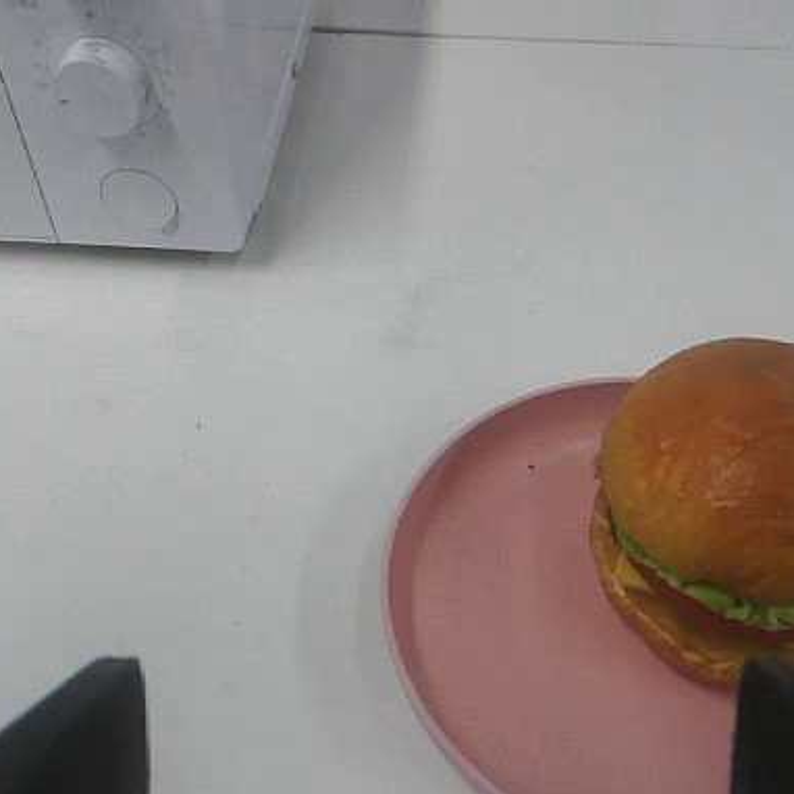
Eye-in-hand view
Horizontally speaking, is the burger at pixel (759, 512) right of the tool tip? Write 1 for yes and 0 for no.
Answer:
1
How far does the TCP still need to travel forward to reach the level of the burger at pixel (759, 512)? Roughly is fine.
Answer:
0.18 meters
